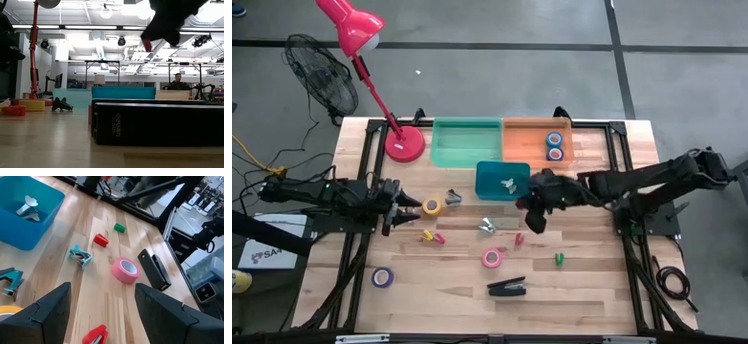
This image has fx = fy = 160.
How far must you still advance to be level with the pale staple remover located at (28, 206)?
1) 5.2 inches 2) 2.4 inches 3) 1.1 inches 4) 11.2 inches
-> 4)
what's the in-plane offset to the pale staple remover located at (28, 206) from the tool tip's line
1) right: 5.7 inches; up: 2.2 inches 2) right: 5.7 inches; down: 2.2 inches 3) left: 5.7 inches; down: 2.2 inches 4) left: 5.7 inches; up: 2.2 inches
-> 4)
